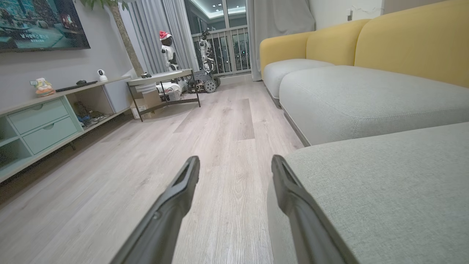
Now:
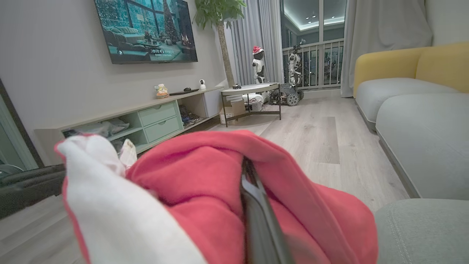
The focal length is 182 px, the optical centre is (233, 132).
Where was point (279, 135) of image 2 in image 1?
[200, 121]
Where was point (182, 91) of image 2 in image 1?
[74, 85]
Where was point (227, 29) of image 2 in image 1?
[124, 11]
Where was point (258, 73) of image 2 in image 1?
[169, 60]
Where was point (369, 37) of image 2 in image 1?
[268, 25]
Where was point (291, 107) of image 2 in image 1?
[210, 94]
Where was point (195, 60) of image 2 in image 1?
[87, 46]
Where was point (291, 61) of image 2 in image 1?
[201, 47]
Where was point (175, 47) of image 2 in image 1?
[54, 31]
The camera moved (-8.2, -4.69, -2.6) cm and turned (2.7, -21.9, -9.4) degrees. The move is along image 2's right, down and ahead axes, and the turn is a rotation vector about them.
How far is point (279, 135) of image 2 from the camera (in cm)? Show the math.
In image 1: (200, 121)
Lens distortion: small
Corrected for the turn = (200, 121) rotated by (-2.7, 21.9, 9.4) degrees = (272, 130)
Parallax in x = 272 - 279 = -7 px, too small to triangulate
Estimated depth ≈ 184.1 cm
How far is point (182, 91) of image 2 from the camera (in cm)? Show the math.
In image 1: (74, 85)
Lens distortion: small
Corrected for the turn = (74, 85) rotated by (-2.7, 21.9, 9.4) degrees = (177, 87)
Parallax in x = 177 - 182 = -5 px, too small to triangulate
Estimated depth ≈ 226.9 cm
